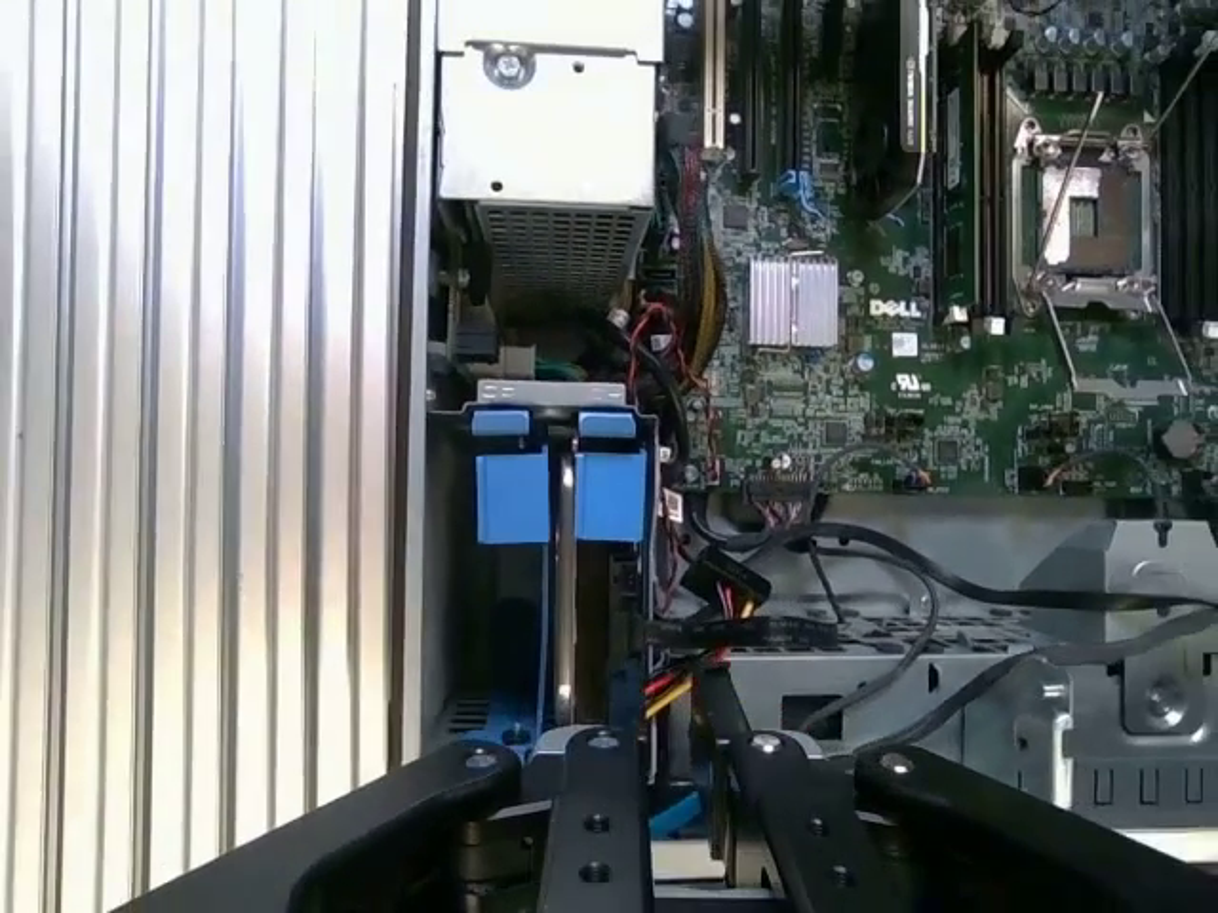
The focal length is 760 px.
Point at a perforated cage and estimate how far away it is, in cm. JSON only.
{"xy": [568, 255], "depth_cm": 26.6}
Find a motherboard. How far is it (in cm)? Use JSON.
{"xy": [962, 217], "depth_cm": 35.8}
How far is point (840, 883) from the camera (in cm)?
7.5
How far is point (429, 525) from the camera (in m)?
0.220
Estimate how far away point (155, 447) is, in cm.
35.6
